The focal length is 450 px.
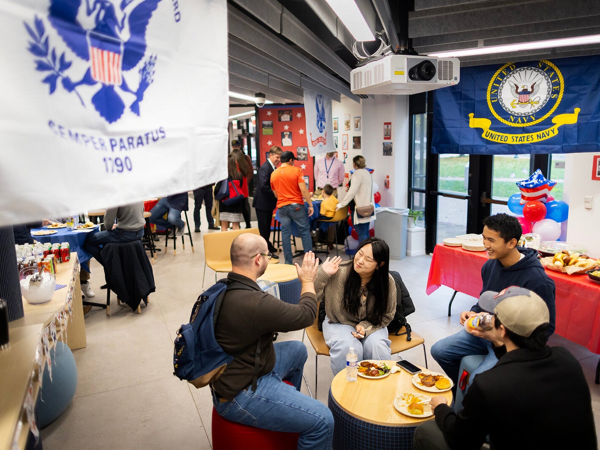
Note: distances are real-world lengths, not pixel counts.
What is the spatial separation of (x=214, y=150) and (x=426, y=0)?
8.07 ft

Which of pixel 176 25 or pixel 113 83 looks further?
pixel 176 25

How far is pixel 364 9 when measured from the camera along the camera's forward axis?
2.93 metres

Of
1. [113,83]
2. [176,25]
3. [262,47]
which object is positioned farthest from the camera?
[262,47]

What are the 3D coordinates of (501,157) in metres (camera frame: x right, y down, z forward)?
(2.76, -0.93, 6.18)

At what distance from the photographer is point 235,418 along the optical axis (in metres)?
2.28

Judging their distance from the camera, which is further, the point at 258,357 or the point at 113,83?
the point at 258,357

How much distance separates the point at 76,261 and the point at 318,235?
4712 mm

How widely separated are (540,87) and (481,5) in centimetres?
180

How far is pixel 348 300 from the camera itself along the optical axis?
3.19m

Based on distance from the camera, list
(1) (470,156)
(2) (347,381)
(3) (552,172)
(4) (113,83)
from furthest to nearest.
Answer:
1. (1) (470,156)
2. (3) (552,172)
3. (2) (347,381)
4. (4) (113,83)

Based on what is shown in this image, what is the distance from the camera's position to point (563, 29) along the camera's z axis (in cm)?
360

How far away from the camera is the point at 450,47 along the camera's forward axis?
450 cm

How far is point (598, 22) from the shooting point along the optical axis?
3479 millimetres

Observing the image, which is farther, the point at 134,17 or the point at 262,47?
the point at 262,47

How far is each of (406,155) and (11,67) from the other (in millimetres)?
7402

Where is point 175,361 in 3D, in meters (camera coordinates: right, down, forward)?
(-0.60, 0.65, 2.18)

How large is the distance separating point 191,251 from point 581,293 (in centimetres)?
630

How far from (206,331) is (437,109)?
4503 mm

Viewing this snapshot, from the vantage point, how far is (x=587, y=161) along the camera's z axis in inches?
177

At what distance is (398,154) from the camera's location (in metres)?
7.59

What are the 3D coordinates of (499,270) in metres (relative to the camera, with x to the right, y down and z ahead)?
(1.40, 0.32, 3.15)

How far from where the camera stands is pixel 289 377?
287cm
